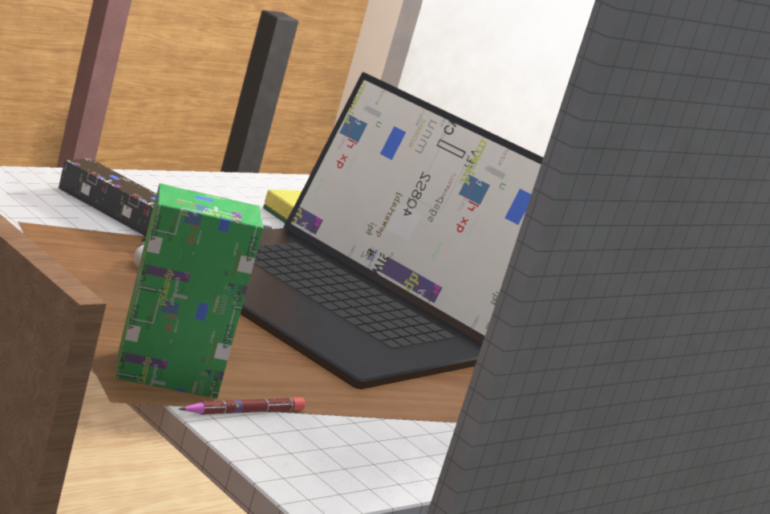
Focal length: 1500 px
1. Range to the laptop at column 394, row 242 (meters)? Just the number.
1.77
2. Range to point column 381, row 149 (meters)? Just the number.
1.81
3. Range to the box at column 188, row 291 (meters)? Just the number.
1.34
